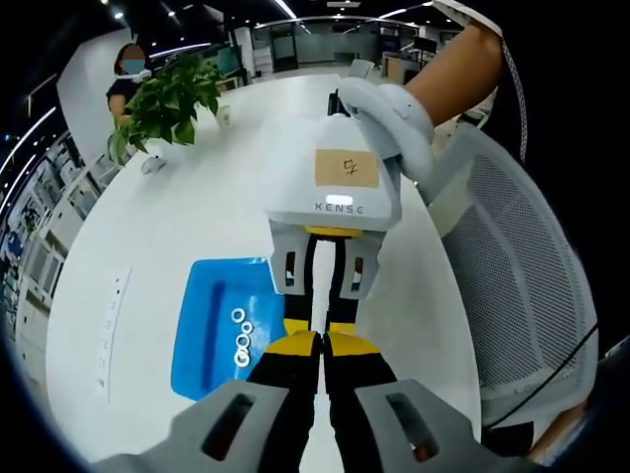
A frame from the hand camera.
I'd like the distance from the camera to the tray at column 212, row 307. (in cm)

approximately 24.7 cm

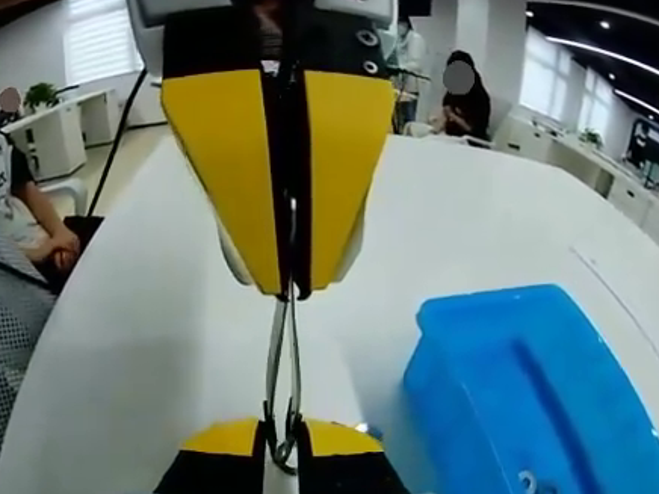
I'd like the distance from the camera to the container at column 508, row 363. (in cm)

approximately 18.0 cm

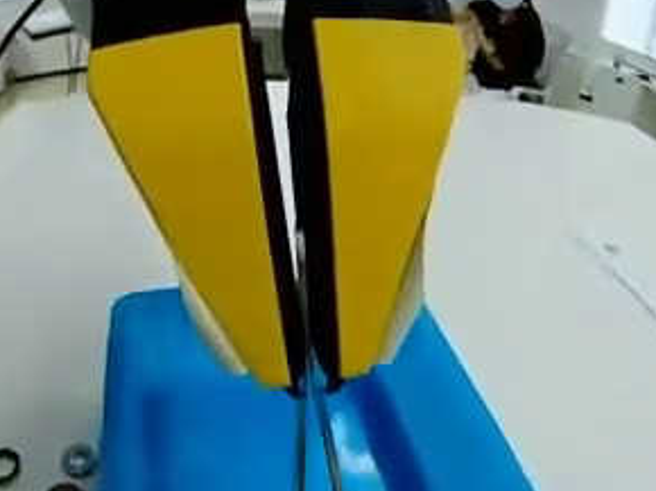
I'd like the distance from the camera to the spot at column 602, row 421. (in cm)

approximately 20.4 cm

